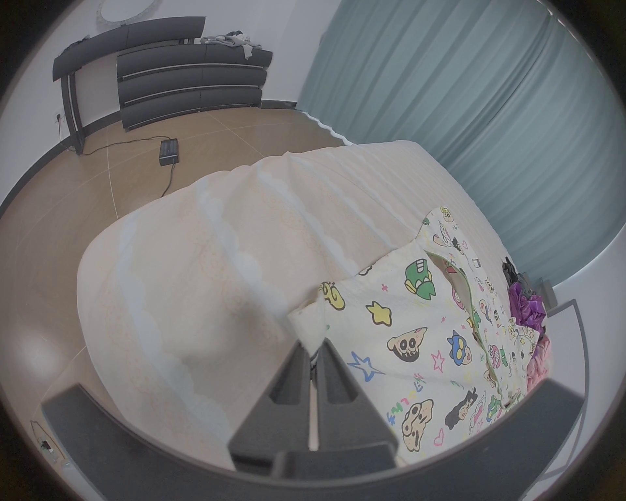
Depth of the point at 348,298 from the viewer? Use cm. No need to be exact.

The depth is 12 centimetres.

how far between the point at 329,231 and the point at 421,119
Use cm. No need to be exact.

roughly 156 centimetres

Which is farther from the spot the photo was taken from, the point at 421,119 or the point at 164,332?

Looks like the point at 421,119.

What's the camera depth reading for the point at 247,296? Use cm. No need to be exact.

The point at 247,296 sits about 11 centimetres away.

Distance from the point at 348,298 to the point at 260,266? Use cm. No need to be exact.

They're about 7 centimetres apart.

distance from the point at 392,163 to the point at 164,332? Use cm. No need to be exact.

That's roughly 51 centimetres.

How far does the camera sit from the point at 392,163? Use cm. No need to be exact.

39 centimetres from the camera.

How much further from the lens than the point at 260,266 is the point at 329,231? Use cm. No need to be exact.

About 5 centimetres.

